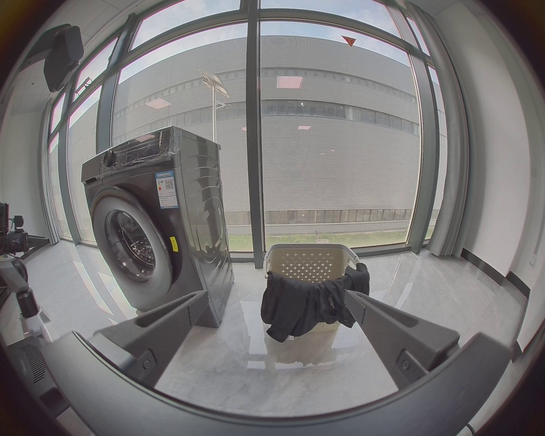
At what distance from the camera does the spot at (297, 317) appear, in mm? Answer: 440
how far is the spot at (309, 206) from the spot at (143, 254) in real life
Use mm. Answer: 1054
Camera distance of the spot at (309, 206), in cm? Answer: 106.6
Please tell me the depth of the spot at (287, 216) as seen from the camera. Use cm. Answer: 109.3
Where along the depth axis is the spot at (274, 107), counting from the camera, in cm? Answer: 84.3
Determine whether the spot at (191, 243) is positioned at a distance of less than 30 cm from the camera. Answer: No
